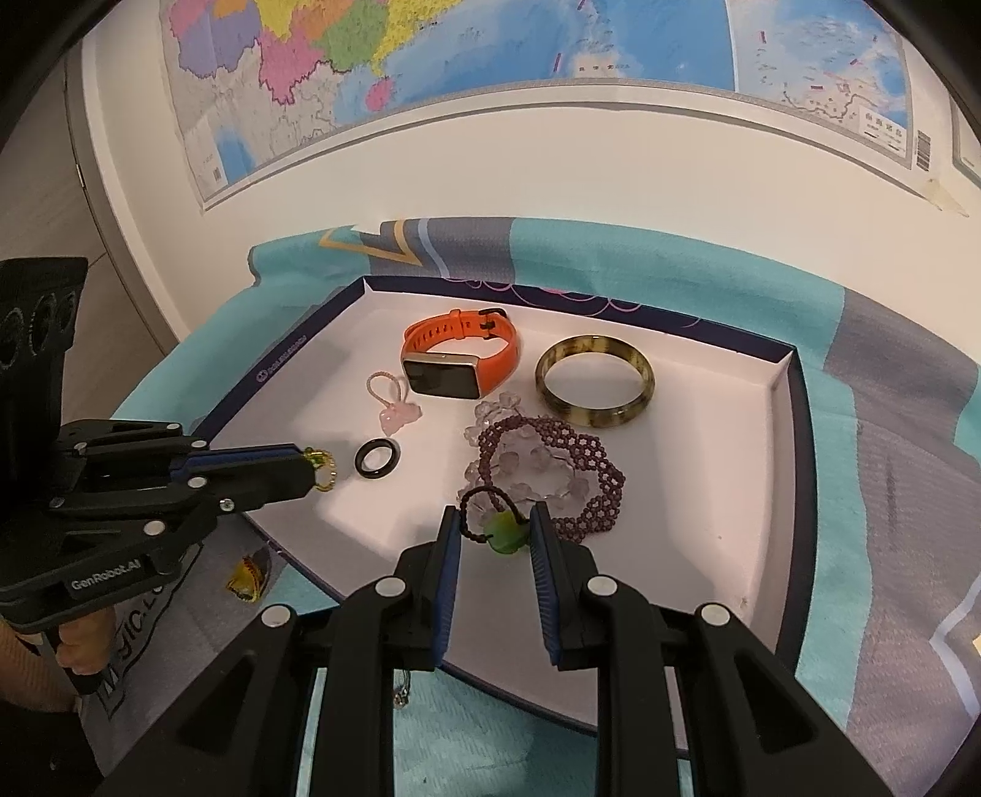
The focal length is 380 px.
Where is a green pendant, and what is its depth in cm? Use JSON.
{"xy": [509, 535], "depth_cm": 12.1}
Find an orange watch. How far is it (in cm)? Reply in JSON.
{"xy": [434, 374], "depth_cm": 19.0}
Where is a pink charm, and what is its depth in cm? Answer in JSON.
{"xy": [396, 413], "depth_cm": 19.6}
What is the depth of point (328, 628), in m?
0.069
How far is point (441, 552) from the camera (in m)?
0.094
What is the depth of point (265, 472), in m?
0.123
